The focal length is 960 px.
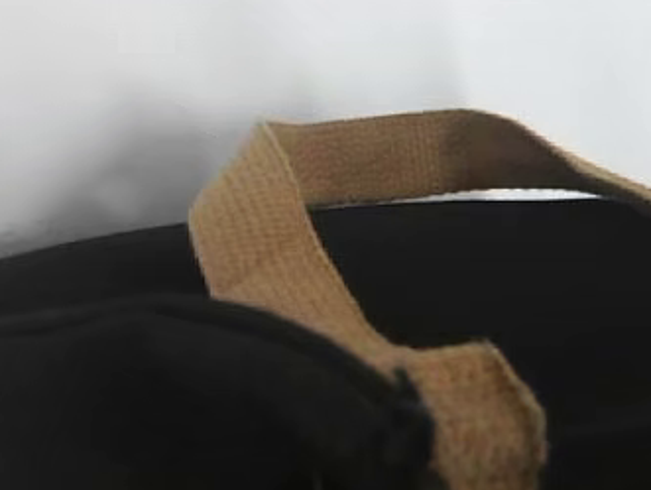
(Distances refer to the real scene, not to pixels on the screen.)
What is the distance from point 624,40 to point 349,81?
14.0 centimetres

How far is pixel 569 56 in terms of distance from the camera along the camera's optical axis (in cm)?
37.3

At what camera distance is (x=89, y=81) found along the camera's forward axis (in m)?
0.27

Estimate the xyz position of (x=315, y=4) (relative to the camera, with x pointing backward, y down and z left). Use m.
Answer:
(-0.309, -0.076, 0.003)

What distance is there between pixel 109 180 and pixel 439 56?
0.13m

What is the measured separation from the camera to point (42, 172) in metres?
0.26

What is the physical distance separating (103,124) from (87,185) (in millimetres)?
18

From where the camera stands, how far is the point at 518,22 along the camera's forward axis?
358 mm

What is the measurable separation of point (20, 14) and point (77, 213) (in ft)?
0.17

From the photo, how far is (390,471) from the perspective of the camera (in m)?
0.10

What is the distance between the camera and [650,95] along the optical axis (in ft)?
1.31

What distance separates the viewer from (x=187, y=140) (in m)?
0.28

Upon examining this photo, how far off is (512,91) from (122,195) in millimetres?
156

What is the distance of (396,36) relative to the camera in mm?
326

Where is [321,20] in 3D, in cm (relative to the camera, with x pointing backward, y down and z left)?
(-31.0, -7.1, 0.1)

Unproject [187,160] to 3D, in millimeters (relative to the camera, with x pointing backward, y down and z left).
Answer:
(-281, -24, 40)

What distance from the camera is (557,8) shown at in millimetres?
370

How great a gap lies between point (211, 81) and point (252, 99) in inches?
0.56
